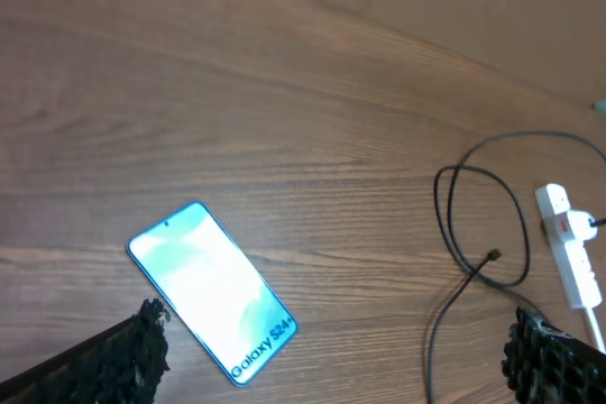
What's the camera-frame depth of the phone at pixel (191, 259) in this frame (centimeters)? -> 32.6
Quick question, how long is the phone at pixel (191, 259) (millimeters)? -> 156
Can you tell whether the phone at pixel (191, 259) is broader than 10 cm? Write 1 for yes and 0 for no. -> 0
